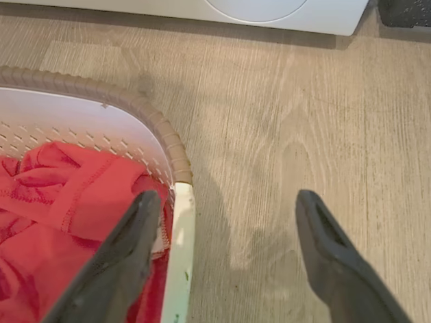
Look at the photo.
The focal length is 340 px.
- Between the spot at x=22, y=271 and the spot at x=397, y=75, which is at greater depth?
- The more distant is the spot at x=397, y=75.
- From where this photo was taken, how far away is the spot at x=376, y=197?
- It's roughly 32.7 cm from the lens.
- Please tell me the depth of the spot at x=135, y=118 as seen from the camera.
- The depth is 21.0 cm.
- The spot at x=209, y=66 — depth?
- The camera is 38.3 cm from the spot at x=209, y=66.
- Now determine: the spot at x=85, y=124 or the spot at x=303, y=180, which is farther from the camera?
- The spot at x=303, y=180 is farther.
